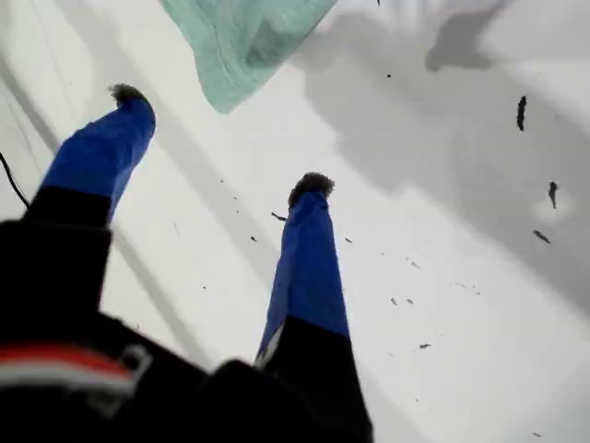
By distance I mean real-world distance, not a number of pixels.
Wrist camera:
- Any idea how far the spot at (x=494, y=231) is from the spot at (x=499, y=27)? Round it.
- Roughly 7 centimeters in a straight line.
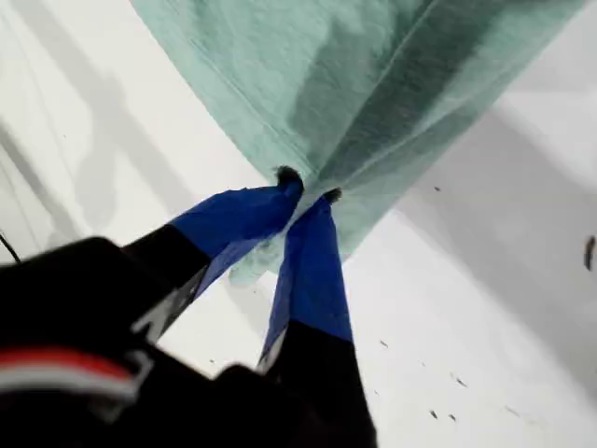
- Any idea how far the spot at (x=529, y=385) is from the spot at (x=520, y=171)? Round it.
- Roughly 8 centimeters in a straight line.
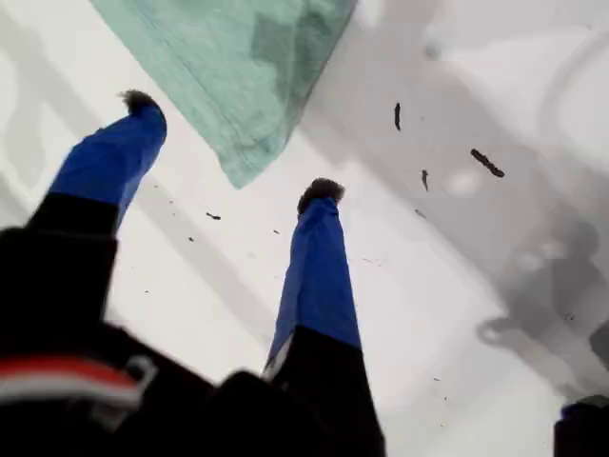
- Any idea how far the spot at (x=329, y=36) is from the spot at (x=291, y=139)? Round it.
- Roughly 5 centimeters in a straight line.
